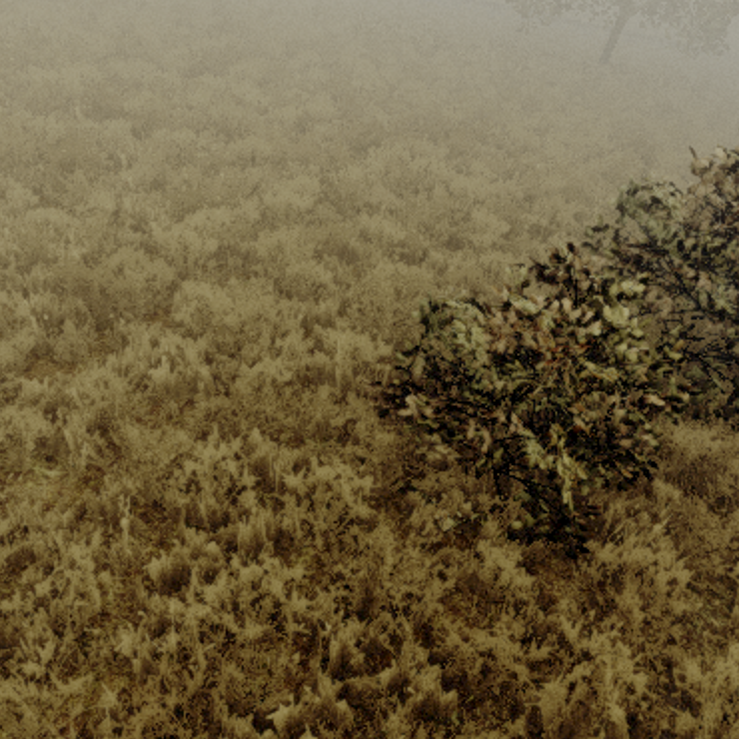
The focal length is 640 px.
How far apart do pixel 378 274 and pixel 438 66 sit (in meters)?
14.9

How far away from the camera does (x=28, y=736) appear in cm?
342

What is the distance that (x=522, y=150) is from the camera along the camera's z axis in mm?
13519

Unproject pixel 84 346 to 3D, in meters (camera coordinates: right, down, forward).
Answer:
(-2.49, -0.21, 5.96)

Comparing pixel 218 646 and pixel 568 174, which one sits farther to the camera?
pixel 568 174

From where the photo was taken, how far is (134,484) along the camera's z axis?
430 centimetres

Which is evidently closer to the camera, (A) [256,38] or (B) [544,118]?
(B) [544,118]

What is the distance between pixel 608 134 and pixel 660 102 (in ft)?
21.6

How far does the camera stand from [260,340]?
595 centimetres

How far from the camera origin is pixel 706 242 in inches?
211

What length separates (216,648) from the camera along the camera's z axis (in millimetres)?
3744

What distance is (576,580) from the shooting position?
4577mm

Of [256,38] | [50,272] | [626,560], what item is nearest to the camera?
[626,560]

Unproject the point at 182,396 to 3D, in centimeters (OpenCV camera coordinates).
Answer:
(-160, 23, 578)

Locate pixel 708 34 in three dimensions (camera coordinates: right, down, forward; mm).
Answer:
(14983, -14794, 26693)

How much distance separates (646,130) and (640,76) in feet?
30.6

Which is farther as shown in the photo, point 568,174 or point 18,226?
point 568,174

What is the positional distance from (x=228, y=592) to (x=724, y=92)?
3196 cm

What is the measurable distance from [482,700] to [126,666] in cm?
211

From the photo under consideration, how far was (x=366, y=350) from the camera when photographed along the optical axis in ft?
19.4

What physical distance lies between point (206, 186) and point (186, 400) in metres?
4.10

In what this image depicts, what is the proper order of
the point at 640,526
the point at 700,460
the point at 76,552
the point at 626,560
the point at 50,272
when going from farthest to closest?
the point at 50,272 → the point at 700,460 → the point at 640,526 → the point at 626,560 → the point at 76,552

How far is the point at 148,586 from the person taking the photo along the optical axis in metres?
4.27
